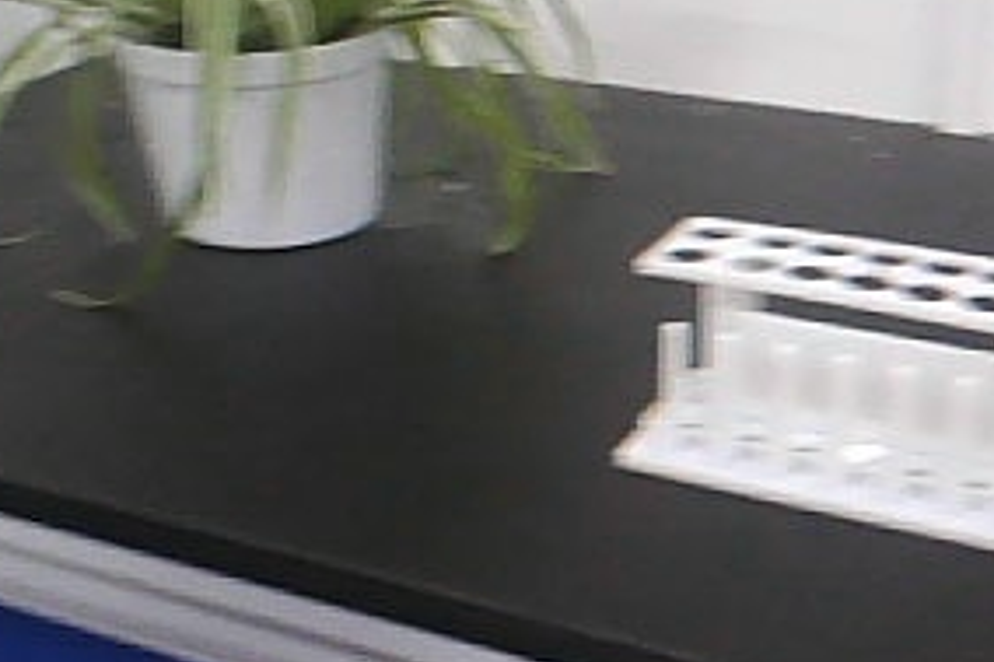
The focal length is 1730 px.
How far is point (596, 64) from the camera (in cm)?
141.4
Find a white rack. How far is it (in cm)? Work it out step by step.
Pixel: (894, 429)
Edge pixels: (852, 516), (899, 247)
Apparent size = √((899 − 852)² + (516 − 247)²) = 273 px
True size ≈ 13.1 cm
Depth = focal length × true size / apparent size = 1730 × 13.1 / 273 = 83.0 cm
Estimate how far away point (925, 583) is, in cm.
73.7
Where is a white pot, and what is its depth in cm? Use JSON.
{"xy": [302, 159], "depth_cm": 104.8}
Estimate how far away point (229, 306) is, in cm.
100.7
